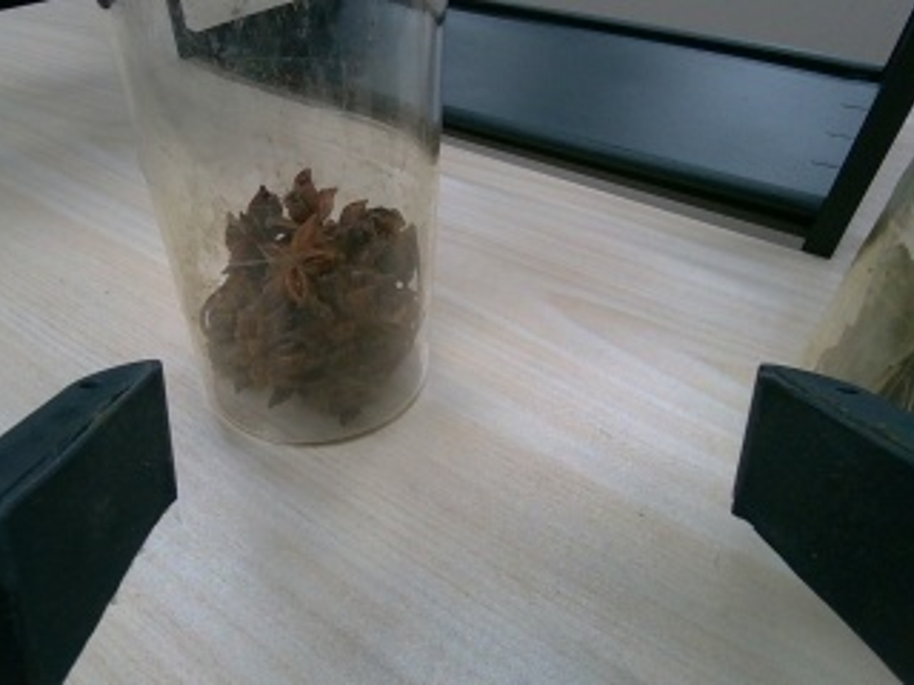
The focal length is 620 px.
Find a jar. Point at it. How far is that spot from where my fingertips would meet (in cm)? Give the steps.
Where the fingertips would meet: at (442, 378), depth ~ 11.2 cm
Jar: at (287, 89), depth ~ 10.7 cm
Forward = object depth - fingertip depth = 10.7 - 11.2 = -0.5 cm
Right of the fingertips ~ -2.7 cm
Down from the fingertips ~ -5.0 cm
Distance = sqrt(forward**2 + right**2 + down**2) = sqrt((-0.5)**2 + (-2.7)**2 + (-5.0)**2) = 5.7 cm
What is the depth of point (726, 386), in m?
0.177
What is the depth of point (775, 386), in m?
0.085
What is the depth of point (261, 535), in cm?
14.2
